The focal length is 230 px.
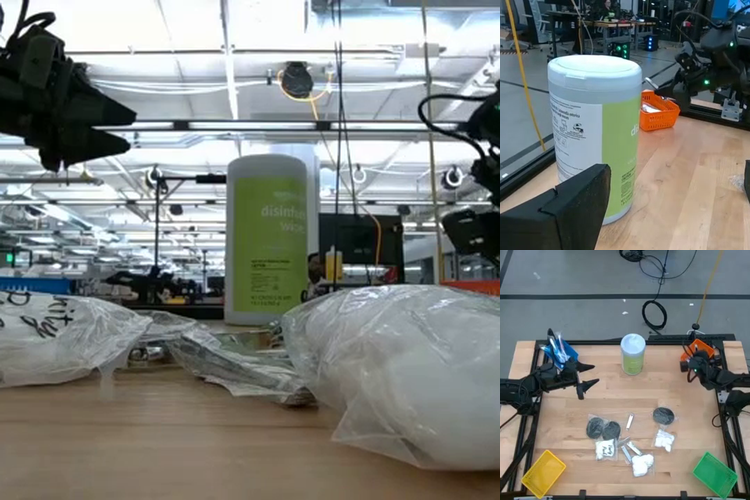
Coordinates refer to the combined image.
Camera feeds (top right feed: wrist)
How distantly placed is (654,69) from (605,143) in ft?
13.16

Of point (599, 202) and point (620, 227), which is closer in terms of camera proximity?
point (599, 202)

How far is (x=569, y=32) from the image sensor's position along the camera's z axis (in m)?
4.28

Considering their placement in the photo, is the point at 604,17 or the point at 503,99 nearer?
the point at 503,99

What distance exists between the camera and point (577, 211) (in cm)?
7.3

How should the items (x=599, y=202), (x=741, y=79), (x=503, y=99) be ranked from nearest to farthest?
(x=599, y=202) < (x=741, y=79) < (x=503, y=99)

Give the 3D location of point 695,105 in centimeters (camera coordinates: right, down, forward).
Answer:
(22.9, -6.3, 71.5)

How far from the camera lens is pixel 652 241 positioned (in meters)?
0.30

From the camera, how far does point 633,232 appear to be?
0.31m

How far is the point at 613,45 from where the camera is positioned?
4.50 m

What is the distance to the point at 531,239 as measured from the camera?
5.3 cm

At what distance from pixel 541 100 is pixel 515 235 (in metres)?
3.08

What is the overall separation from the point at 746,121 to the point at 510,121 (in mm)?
2334

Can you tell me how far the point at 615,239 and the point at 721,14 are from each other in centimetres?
117.1

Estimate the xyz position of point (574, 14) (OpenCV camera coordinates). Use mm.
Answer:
(-795, -1774, 3818)

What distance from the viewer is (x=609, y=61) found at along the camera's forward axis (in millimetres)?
279

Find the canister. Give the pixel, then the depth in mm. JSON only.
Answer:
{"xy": [594, 136], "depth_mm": 255}

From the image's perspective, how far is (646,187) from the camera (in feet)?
1.29
